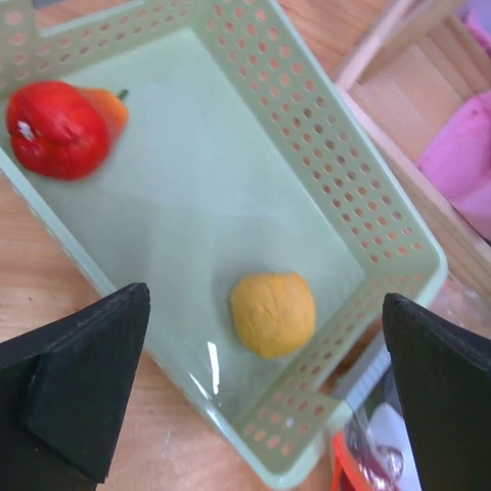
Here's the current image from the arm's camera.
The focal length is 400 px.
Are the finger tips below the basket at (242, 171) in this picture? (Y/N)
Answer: Y
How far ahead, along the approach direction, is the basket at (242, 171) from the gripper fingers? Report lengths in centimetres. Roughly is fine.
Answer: around 18 cm
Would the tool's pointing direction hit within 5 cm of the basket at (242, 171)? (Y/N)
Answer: N
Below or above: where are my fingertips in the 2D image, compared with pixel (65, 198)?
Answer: below
